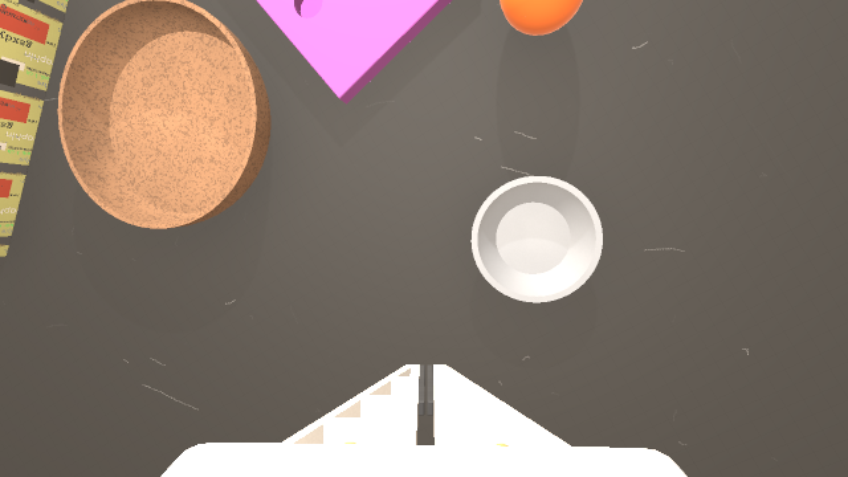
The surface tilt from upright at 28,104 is 0°.
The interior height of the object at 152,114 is 1.0 inches.
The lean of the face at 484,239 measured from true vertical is 40°.
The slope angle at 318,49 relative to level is 0°.
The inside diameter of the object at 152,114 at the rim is 5.2 inches.
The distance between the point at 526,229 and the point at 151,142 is 10.1 inches.
